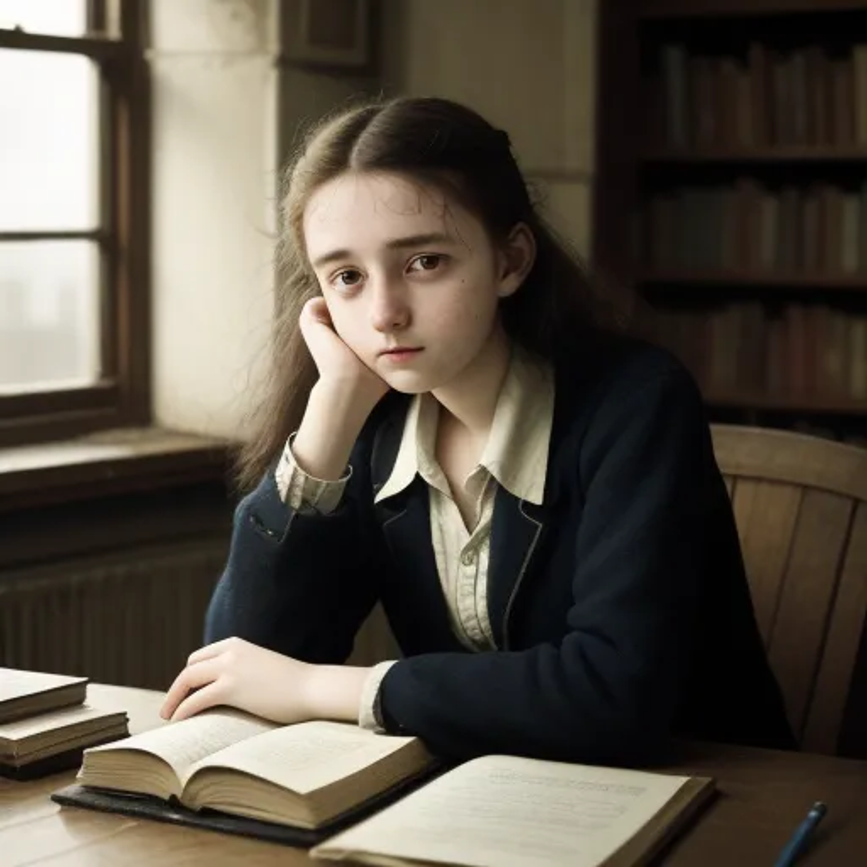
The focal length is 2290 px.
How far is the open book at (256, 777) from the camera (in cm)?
187.7
